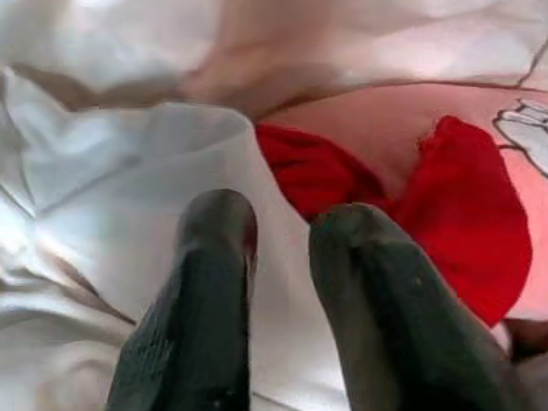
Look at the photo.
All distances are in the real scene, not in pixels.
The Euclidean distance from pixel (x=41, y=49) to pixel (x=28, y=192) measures 0.046 m.
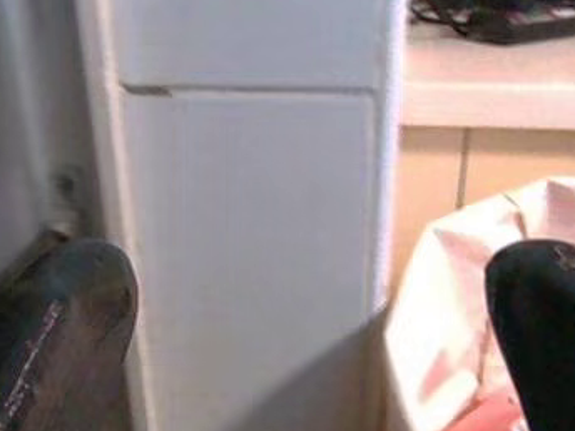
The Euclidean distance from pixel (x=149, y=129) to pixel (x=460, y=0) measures 0.497 m.
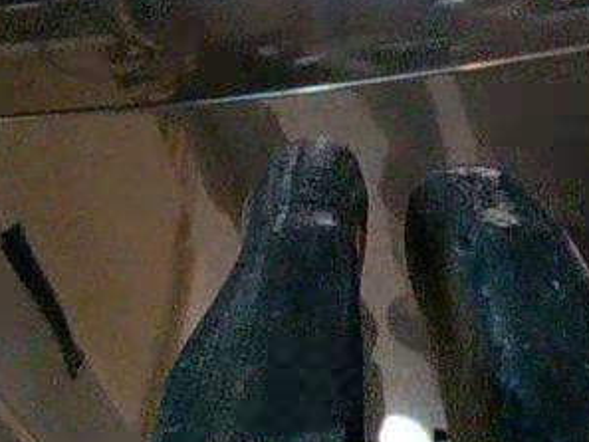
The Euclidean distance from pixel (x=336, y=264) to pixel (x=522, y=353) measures 0.019 m.
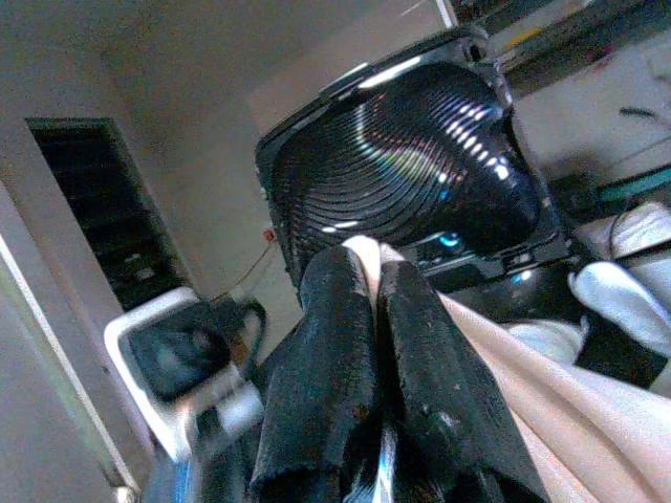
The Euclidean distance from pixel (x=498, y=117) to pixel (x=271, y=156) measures 0.428 m.
